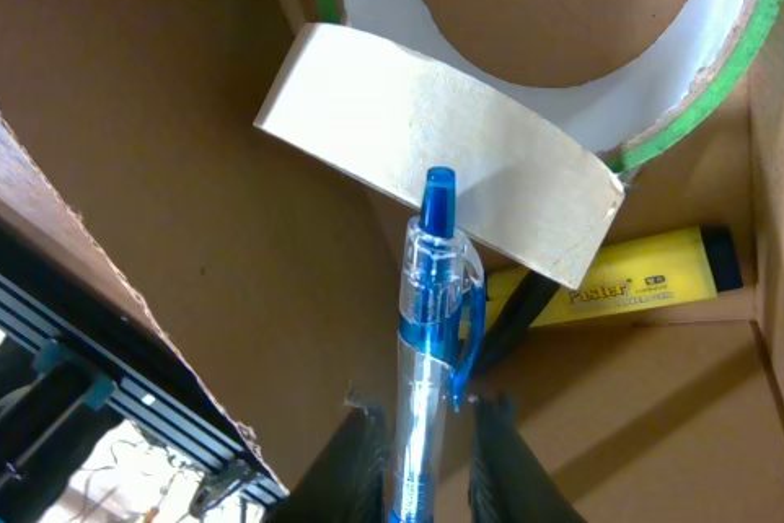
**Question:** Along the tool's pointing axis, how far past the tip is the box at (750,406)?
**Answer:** 4.7 cm

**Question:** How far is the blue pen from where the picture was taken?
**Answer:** 9.0 cm

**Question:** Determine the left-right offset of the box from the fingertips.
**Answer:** 9.4 cm to the right

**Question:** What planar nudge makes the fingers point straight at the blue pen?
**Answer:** 0.2 cm to the right, 2.7 cm up

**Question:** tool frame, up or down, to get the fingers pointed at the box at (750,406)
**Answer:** down

